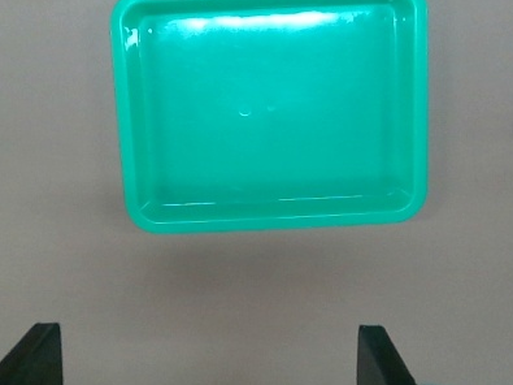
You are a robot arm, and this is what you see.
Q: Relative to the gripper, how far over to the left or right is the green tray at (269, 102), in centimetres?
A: 3.9 cm right.
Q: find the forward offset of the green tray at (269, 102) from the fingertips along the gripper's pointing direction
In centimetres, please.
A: 40.9 cm or so.
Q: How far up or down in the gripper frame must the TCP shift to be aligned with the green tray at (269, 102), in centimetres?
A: 7.6 cm up relative to the gripper axis.
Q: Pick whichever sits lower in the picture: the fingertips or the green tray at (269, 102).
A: In the picture, the fingertips appear lower than the green tray at (269, 102).
